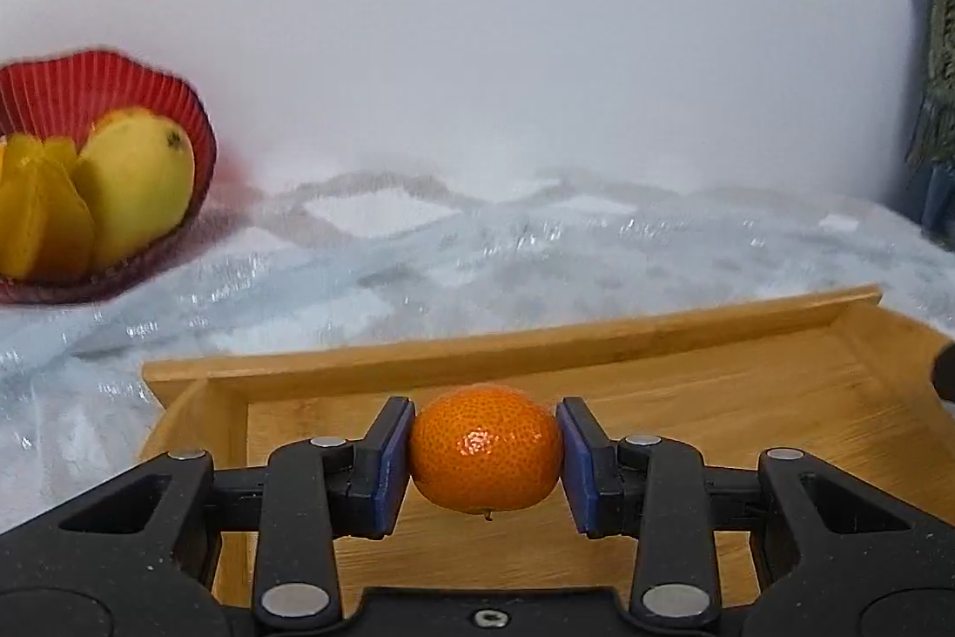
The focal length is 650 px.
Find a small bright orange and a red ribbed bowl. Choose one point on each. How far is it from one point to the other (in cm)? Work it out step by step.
Small bright orange: at (485, 450), depth ≈ 12.6 cm
Red ribbed bowl: at (40, 97), depth ≈ 40.1 cm
Gap in the image plane ≈ 37.8 cm
Depth gap = 40.1 - 12.6 = 27.5 cm
Straight-line distance = √(gap in the image plane² + depth gap²) = √(37.8² + 27.5²) = 46.7 cm
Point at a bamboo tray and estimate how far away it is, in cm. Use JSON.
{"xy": [829, 376], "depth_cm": 28.9}
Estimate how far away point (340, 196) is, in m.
0.49
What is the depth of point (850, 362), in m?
0.30
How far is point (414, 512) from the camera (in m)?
0.21
